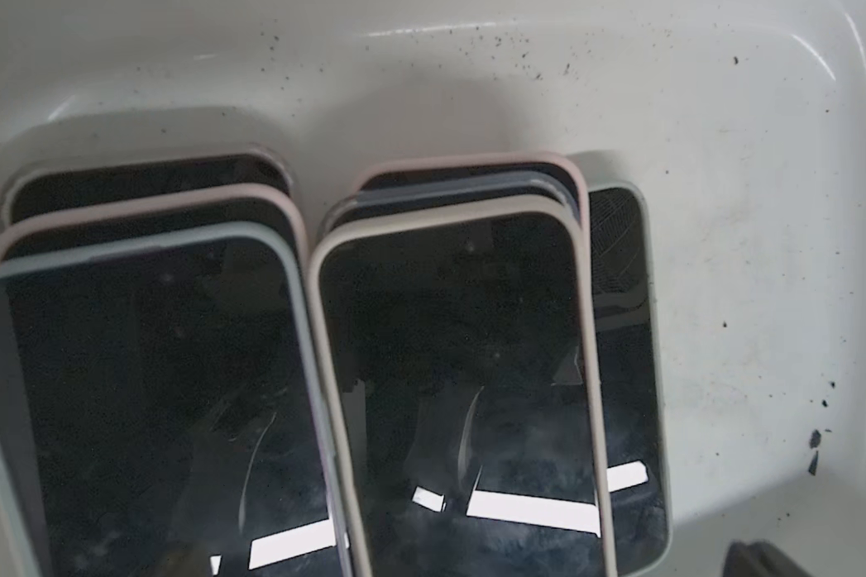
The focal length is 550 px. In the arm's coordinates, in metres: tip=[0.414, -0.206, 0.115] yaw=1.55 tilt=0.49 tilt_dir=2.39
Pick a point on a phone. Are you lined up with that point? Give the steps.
Phone: pixel (451, 294)
Spot straight below the gripper: (379, 418)
Error right in the image ≈ 0.019 m
Error up in the image ≈ 0.030 m
Image right, in the arm's axes = (cos(yaw), sin(yaw)) = (cos(1.55), sin(1.55)) = (0.021, 1.000)
Image up, in the arm's axes = (-sin(yaw), cos(yaw)) = (-1.000, 0.021)
Move = error right × image right + error up × image up = 0.019 × (0.021, 1.000) + 0.030 × (-1.000, 0.021) = (-0.030, 0.020) m
New position = tip + move = (0.414, -0.206) + (-0.030, 0.020) = (0.384, -0.186) m
Distance to move = √((-0.030)² + 0.020²) = 0.036 m
Lined up (within 0.02 m)? 0.036 ≥ 0.02, so no
